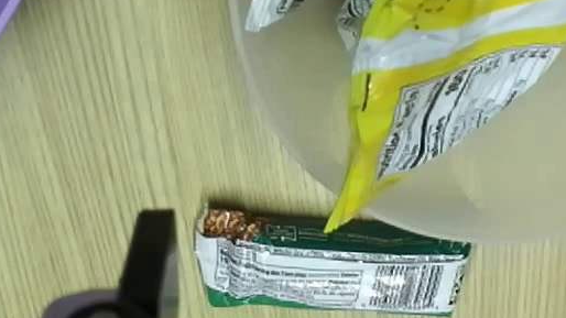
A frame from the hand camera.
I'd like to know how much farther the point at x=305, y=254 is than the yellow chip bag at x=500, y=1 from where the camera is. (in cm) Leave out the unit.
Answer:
14.4
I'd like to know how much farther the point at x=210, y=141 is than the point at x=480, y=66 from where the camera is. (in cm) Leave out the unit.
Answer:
11.8
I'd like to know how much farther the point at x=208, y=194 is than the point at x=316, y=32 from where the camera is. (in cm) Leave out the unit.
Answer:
6.8
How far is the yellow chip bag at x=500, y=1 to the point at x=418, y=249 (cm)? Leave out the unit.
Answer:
17.5
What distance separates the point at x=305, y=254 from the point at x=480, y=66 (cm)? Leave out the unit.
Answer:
15.0
